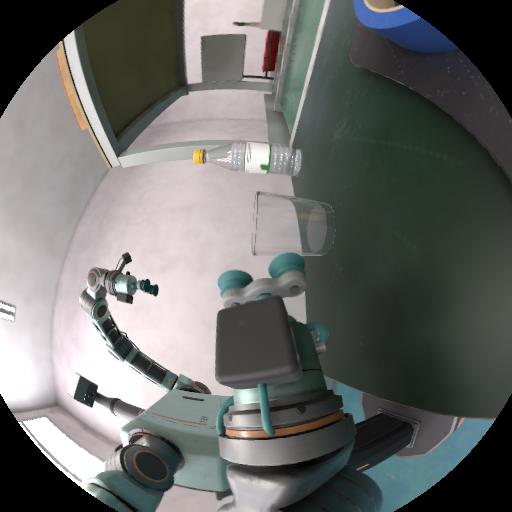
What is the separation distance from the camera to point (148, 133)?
2.488 metres

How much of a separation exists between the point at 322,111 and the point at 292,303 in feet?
4.716

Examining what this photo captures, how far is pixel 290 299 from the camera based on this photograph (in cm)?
147.4

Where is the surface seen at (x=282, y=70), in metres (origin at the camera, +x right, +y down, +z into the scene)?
(0.101, -0.706, 0.390)

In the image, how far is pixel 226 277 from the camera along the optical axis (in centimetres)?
14.7

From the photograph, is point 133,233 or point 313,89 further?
point 133,233

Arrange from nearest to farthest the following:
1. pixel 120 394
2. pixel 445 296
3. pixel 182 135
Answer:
pixel 445 296
pixel 120 394
pixel 182 135

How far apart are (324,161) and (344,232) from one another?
11.4cm

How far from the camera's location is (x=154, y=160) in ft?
1.280

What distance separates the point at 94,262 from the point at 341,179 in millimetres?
2306

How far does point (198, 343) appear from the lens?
1.254 meters

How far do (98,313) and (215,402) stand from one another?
0.419 meters

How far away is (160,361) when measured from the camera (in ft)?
3.748

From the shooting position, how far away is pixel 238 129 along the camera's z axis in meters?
2.567

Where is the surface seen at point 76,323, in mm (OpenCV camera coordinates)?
(-1987, 747, 1092)

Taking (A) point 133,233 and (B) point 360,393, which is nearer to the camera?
(B) point 360,393

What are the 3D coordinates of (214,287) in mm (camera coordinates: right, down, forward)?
(-356, 270, 1458)

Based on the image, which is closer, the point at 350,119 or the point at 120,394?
the point at 350,119

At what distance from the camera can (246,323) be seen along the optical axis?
0.068m

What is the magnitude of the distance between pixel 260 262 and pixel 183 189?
128.1 cm

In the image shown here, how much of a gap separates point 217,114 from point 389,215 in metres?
3.859

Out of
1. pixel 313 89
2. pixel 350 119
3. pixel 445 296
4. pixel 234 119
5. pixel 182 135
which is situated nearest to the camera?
pixel 445 296

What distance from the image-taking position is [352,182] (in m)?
0.147
